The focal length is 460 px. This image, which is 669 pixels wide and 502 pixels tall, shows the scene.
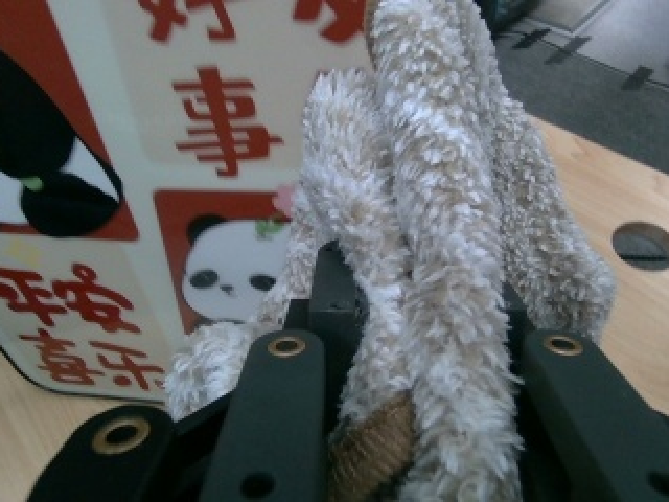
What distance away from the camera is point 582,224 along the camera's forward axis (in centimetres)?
37.0

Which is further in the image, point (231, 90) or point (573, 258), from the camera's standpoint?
point (231, 90)

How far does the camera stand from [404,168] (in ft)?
0.282

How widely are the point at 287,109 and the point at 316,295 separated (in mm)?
110

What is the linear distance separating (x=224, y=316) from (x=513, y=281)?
19.1cm

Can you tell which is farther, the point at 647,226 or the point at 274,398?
the point at 647,226

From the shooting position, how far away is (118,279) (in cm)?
25.8

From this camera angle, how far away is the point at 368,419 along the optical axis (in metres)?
0.073

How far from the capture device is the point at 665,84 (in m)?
1.362

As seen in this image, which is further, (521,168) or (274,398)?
(521,168)

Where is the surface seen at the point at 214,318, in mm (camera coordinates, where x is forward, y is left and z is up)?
(264, 68, -39)

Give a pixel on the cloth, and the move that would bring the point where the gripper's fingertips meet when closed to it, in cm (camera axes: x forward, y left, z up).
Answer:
(442,241), offset (-3.3, -0.4, 0.8)

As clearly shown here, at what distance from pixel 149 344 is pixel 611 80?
63.91 inches

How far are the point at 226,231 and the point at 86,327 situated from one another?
0.453 feet

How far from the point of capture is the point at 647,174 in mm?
390

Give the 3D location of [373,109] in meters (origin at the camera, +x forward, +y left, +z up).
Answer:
(0.099, -0.009, 0.031)

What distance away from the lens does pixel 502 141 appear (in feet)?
0.354

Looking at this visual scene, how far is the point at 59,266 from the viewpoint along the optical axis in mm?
262
